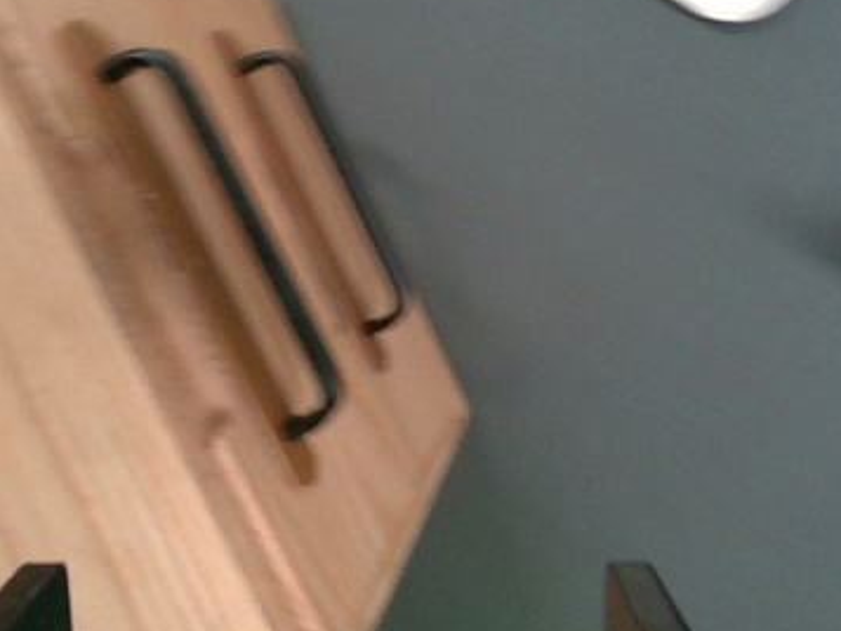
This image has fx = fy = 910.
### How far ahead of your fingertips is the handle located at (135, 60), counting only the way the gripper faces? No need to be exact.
Along where the gripper points, the separation between its tips and the handle located at (135, 60) is 21 centimetres.

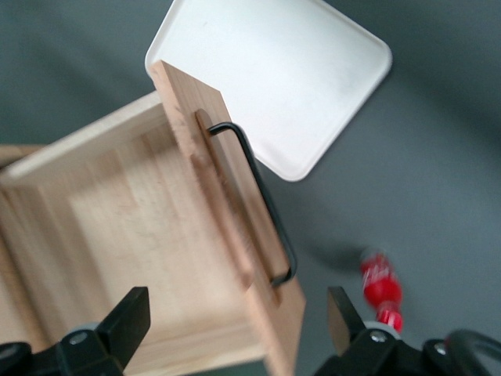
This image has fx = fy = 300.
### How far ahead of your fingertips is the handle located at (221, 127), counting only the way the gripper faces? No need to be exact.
Along where the gripper points, the separation between its tips and the handle located at (221, 127) is 10 centimetres.

